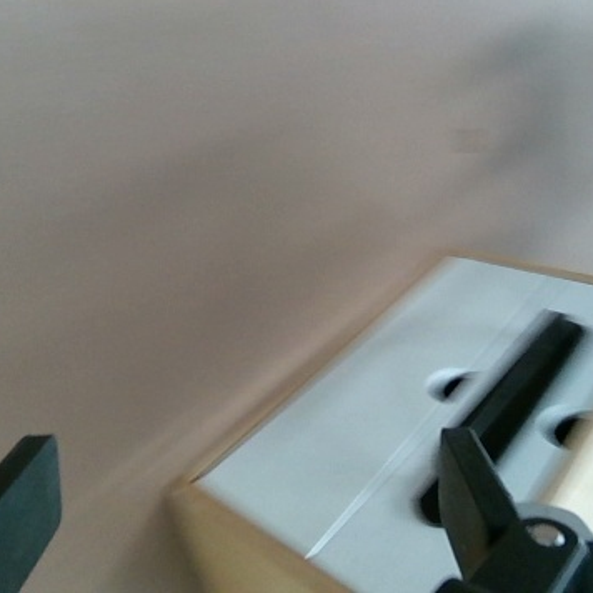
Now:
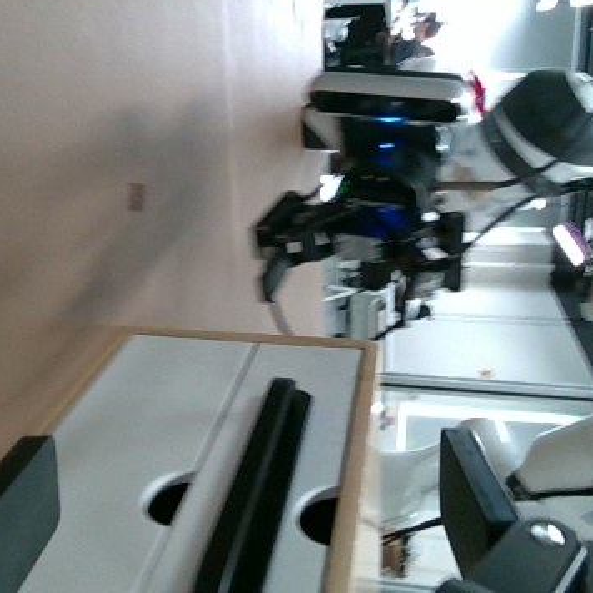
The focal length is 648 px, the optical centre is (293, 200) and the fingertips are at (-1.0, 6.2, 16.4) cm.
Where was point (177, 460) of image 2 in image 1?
[461, 359]
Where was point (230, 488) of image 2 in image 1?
[491, 390]
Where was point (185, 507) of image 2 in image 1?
[457, 394]
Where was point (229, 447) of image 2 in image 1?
[504, 358]
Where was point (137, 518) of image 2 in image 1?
[422, 393]
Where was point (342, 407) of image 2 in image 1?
out of view
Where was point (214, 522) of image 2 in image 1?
[471, 410]
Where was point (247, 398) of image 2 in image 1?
[527, 323]
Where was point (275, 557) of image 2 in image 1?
[513, 446]
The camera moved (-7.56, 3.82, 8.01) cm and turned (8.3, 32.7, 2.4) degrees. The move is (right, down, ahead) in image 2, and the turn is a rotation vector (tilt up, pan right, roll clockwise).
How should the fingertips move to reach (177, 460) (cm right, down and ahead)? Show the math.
In image 1: (461, 359)
Lens distortion: small
With the camera's turn undone = (461, 359) rotated by (-8.3, -32.7, -2.4) degrees = (88, 469)
Disparity in x = 88 - 177 = -89 px
Pixels from centre = 88 - 293 = -205 px
Depth = (focal length * move right - pixels from centre * move ahead) / disparity = (648 * (-7.56) - (-205) * 8.01) / (-89) = (-4898.88 - (-1642.05)) / (-89) = -3256.83 / (-89) = 36.6 cm
Right of the camera = (x - centre x) * depth / focal length = (177 - 293) * 36.6 / 648 = -6.6 cm
Down from the camera = (y - centre y) * depth / focal length = (460 - 200) * 36.6 / 648 = 14.7 cm
Offset = (right, down, depth) - fingertips = (-6.6, 14.7, 36.6) - (-1.0, 6.2, 16.4) = (-5.6, 8.5, 20.2) cm
If I closed now, would that point be between the fingertips? no
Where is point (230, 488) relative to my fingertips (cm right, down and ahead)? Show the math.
In image 1: (491, 390)
Lens distortion: small
With the camera's turn undone = (491, 390) rotated by (-8.3, -32.7, -2.4) degrees = (121, 496)
Disparity in x = 121 - 230 = -109 px
Pixels from centre = 121 - 293 = -172 px
Depth = (focal length * move right - pixels from centre * move ahead) / disparity = (648 * (-7.56) - (-172) * 8.01) / (-109) = (-4898.88 - (-1377.72)) / (-109) = -3521.16 / (-109) = 32.3 cm
Right of the camera ≈ -3.2 cm
Down from the camera ≈ 14.5 cm
Offset = (right, down, depth) - fingertips = (-3.2, 14.5, 32.3) - (-1.0, 6.2, 16.4) = (-2.2, 8.3, 15.9) cm
If I closed now, would that point be between the fingertips? no
